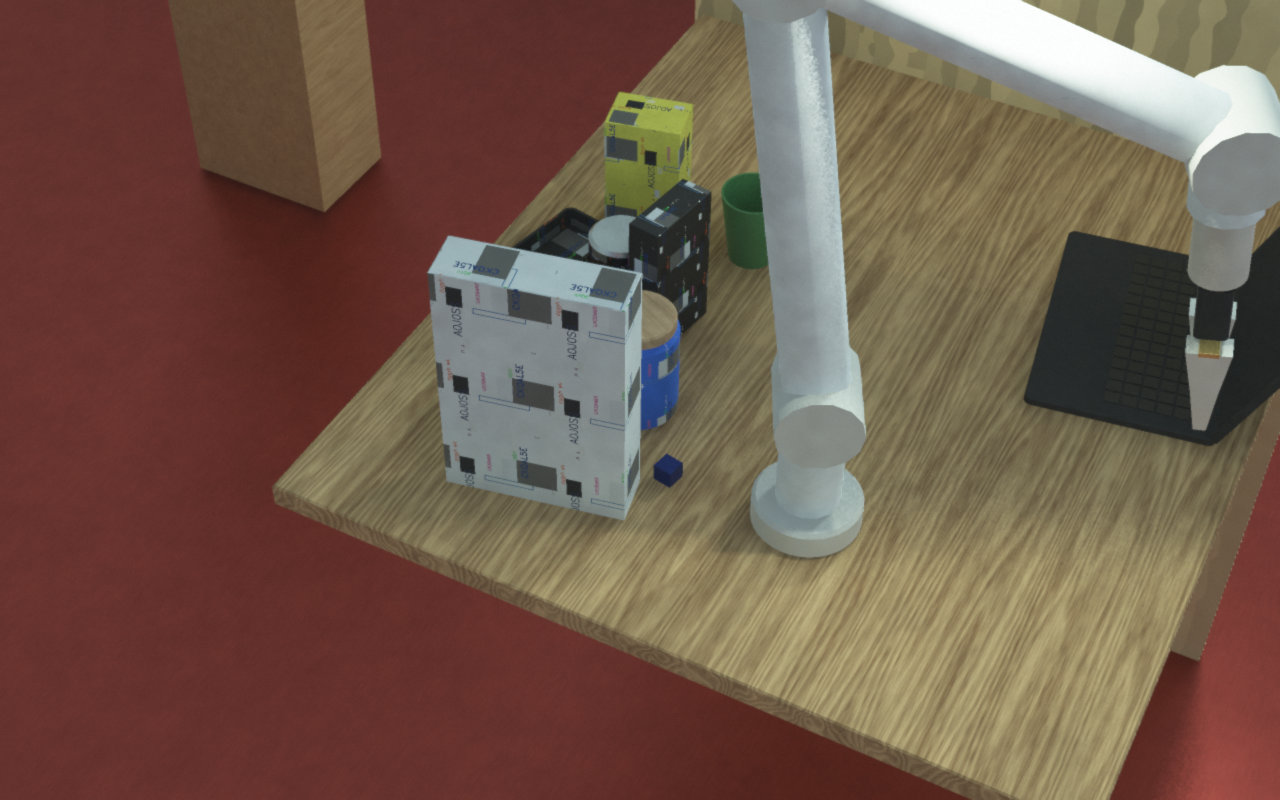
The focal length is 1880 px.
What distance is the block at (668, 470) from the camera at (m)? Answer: 1.96 m.
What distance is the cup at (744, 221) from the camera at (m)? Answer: 2.16 m.
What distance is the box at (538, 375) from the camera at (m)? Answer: 1.83 m.
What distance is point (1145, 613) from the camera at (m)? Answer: 1.86 m.
